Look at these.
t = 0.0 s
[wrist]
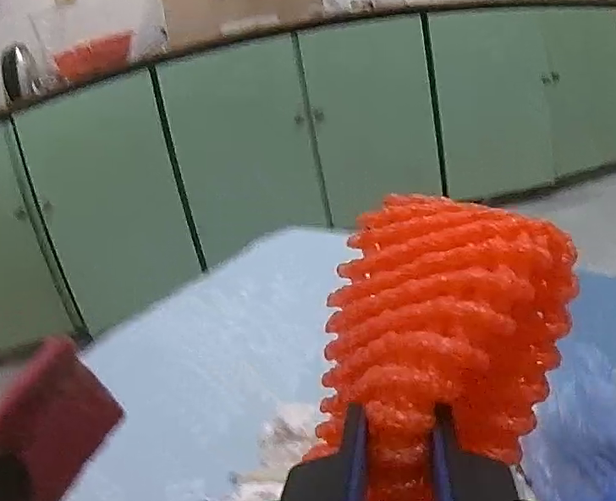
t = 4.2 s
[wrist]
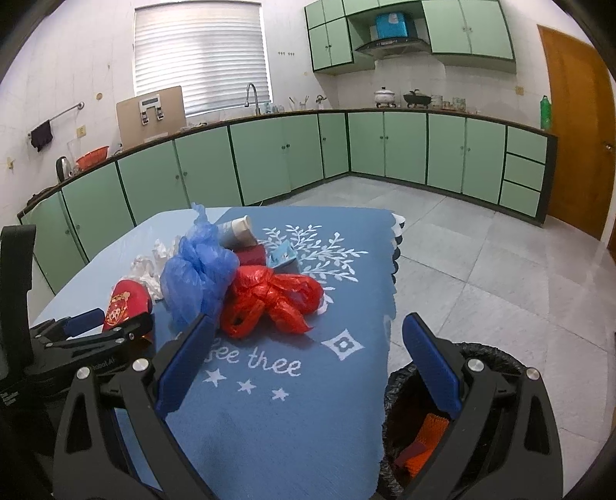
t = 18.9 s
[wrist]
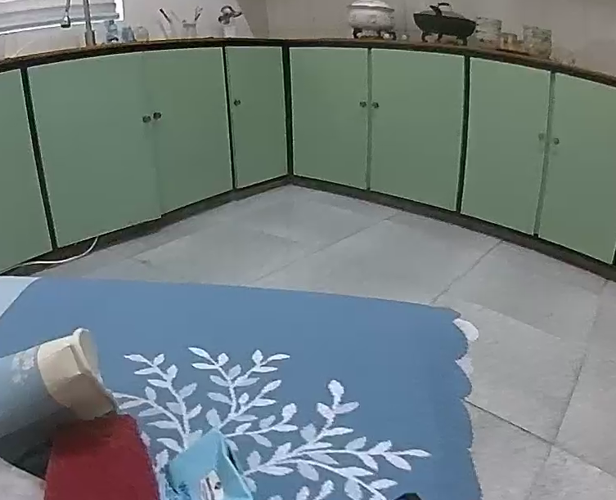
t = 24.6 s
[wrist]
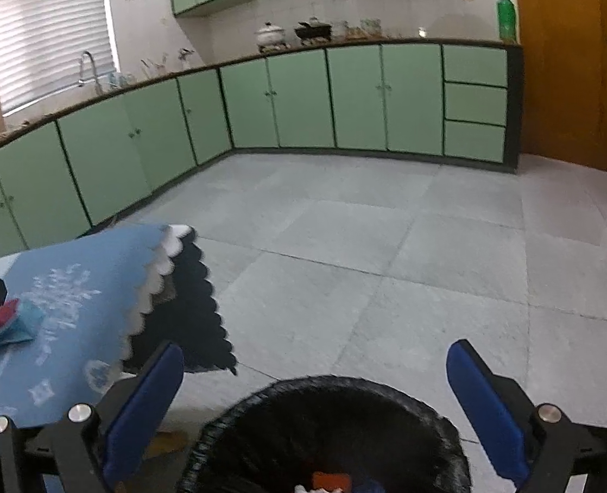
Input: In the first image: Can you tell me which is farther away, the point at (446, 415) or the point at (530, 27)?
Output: point at (530, 27)
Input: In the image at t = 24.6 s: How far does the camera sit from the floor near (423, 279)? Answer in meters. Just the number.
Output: 1.00
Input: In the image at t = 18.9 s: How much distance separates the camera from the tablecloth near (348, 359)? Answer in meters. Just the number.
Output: 0.28
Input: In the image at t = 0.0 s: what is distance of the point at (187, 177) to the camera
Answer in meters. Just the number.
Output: 1.52
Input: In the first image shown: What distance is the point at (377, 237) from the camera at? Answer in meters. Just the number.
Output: 0.15
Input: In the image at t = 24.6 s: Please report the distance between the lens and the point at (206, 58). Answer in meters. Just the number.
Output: 2.66
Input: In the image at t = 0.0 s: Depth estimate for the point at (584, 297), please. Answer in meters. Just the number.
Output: 0.34
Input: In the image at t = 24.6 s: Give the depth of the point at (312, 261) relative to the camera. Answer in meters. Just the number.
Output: 1.17
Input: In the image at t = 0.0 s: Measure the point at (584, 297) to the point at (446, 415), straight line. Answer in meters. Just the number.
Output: 0.30
